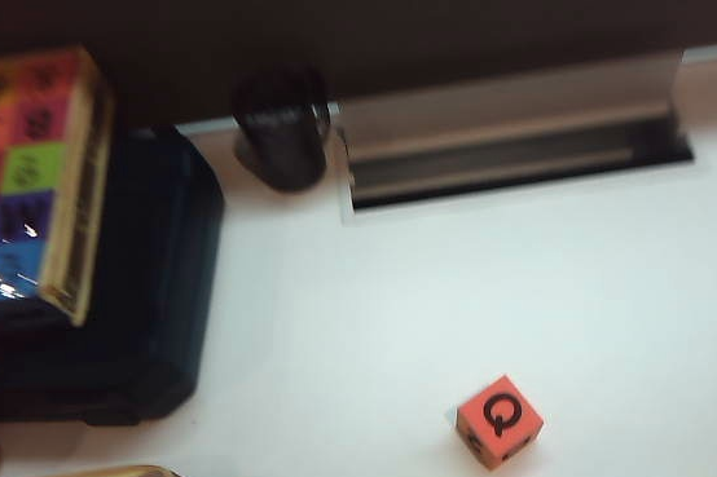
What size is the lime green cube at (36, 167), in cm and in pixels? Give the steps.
Real span ≈ 5.1 cm
Edge pixels: (4, 172), (62, 164)
Span in pixels = √((62 − 4)² + (172 − 164)²) = 59 px
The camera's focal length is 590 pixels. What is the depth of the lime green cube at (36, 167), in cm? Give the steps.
Depth = focal length × real span / span in pixels = 590 × 5.1 / 59 = 51.0 cm
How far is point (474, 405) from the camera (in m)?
0.484
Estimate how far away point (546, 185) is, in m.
0.632
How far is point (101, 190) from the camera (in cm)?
54.8
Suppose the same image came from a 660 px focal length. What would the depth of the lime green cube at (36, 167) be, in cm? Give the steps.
Depth = focal length × real span / span in pixels = 660 × 5.1 / 59 = 57.1 cm
